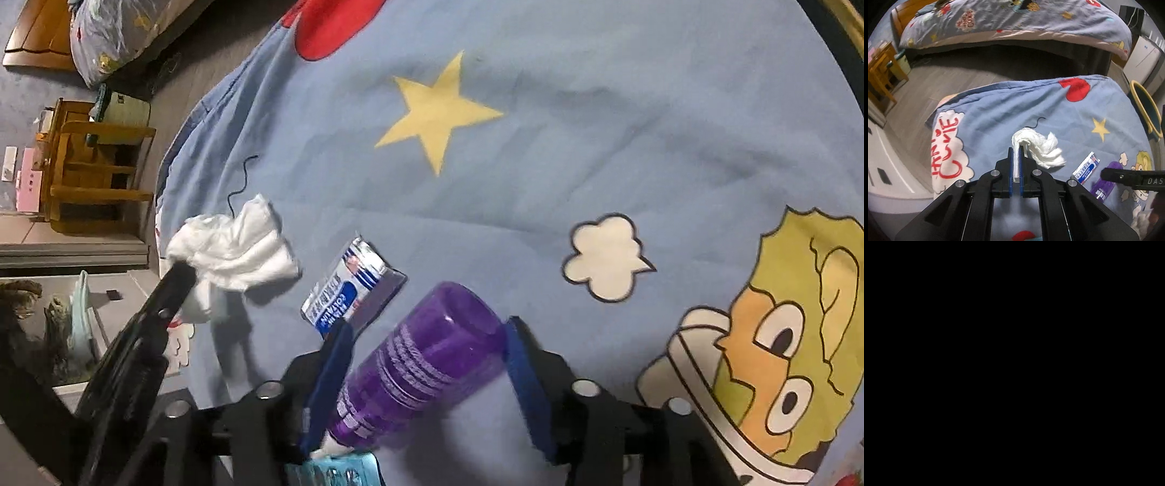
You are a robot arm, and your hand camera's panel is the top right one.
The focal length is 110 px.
The camera is separated from the crumpled white tissue at x=1042, y=148 by 5.4 inches.
The camera is separated from the surface at x=1059, y=141 by 6.7 inches.
The camera is separated from the blue cartoon bedsheet at x=1016, y=111 by 7.3 inches.
The camera is separated from the surface at x=1021, y=114 by 7.3 inches.
The camera is separated from the surface at x=1064, y=125 by 7.2 inches.
The camera is separated from the surface at x=997, y=181 by 2.8 inches.
Looking at the surface at x=1009, y=120 and the surface at x=1050, y=54, what sits nearer the lens is the surface at x=1009, y=120.
